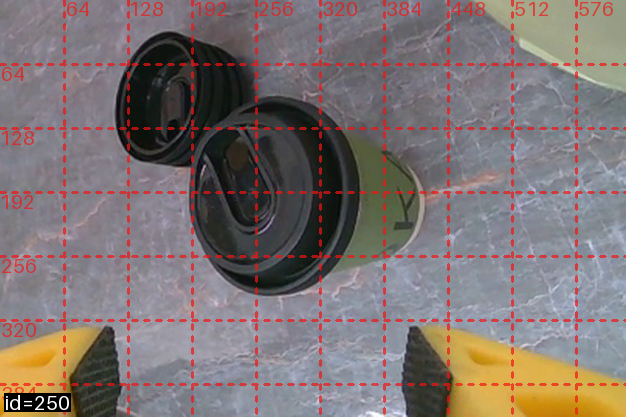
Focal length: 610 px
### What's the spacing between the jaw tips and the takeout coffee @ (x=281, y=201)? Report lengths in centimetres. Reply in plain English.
It's 16 cm.

